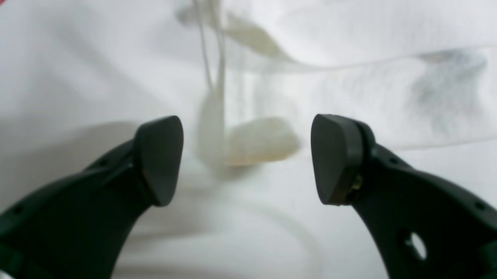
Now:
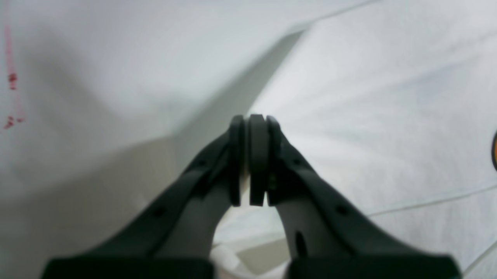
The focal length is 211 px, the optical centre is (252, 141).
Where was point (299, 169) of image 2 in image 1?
on the gripper
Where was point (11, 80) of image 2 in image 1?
out of view
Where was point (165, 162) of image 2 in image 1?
[198, 14]
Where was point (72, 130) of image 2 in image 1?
out of view
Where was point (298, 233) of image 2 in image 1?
on the gripper
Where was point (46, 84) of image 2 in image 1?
out of view
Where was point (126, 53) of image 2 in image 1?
out of view
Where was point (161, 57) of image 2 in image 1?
out of view
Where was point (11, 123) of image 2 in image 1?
out of view
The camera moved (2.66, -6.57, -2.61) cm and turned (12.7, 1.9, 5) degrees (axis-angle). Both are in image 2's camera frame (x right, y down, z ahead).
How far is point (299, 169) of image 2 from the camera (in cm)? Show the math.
Same point in image 1: it moves with the camera, so can't triangulate
Estimated depth ≈ 8.1 cm
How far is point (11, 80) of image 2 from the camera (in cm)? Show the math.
Same point in image 1: out of view, so can't triangulate
Estimated depth ≈ 19.4 cm
